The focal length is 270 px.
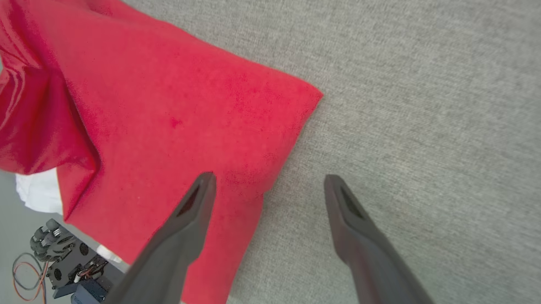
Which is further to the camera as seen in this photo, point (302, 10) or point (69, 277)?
point (69, 277)

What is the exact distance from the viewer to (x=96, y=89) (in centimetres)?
15.9

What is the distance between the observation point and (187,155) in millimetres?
150

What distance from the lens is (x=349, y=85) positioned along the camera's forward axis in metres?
0.133

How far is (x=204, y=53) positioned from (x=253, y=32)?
1.13 inches

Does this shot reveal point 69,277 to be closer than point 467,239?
No

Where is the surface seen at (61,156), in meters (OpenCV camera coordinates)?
(-0.128, 0.003, 0.158)

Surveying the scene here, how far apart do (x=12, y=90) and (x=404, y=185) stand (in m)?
0.233

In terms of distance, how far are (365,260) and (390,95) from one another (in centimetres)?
8.3

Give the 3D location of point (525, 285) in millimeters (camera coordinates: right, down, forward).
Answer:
(111, 58, 116)

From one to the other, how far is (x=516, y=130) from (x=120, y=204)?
0.208 meters

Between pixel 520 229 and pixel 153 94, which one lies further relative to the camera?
pixel 153 94

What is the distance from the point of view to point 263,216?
0.155 m

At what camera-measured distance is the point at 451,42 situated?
0.119 metres

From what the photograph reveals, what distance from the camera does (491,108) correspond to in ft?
0.378

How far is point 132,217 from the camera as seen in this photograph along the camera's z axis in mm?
165

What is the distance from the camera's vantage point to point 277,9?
0.466 ft

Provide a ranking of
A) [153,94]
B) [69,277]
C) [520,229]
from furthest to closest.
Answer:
[69,277], [153,94], [520,229]

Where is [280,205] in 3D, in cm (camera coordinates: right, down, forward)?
(0.5, 3.0, 15.0)

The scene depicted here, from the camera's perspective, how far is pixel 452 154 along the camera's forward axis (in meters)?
0.121

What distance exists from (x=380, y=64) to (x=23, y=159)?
0.689ft

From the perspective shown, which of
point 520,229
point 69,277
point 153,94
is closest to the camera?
point 520,229

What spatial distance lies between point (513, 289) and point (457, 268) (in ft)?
0.076
